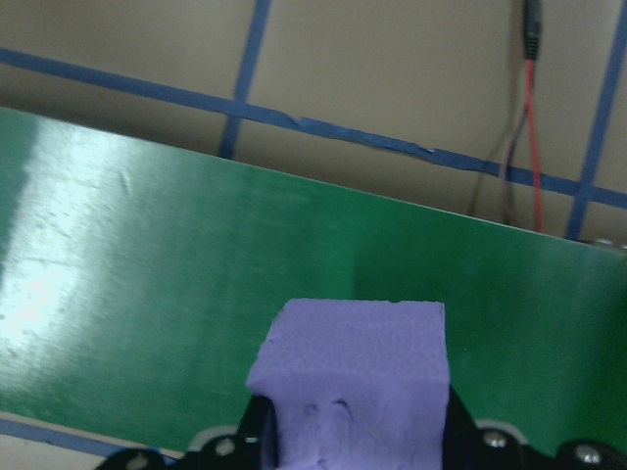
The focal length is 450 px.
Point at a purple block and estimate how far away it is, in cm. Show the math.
Pixel: (351, 371)
Edge pixels: (247, 384), (448, 384)
Apparent size = 448 - 247 = 201 px
Physical size ≈ 5.9 cm
Depth = focal length * physical size / apparent size = 450 * 5.9 / 201 = 13.2 cm
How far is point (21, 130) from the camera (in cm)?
21.9
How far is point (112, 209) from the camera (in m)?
0.22
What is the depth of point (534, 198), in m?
0.31
